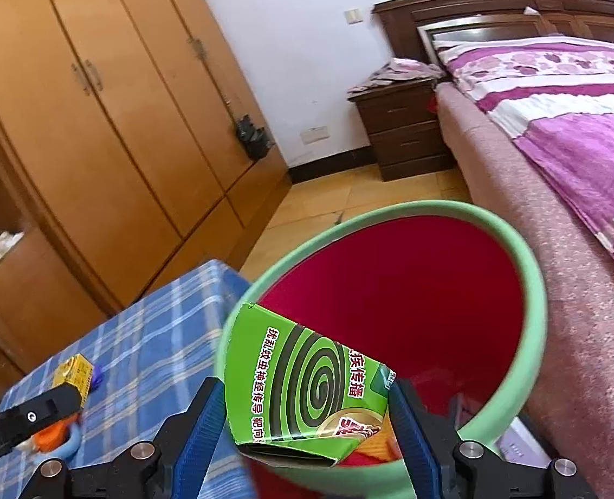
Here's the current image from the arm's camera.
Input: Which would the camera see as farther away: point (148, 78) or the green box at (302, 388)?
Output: Point (148, 78).
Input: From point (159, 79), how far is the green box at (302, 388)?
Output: 1.54 metres.
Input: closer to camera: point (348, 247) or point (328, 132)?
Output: Point (348, 247).
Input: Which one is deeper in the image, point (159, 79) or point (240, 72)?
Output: Point (240, 72).
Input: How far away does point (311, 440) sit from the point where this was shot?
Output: 0.10 metres.
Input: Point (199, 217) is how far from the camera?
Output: 1.37 metres.
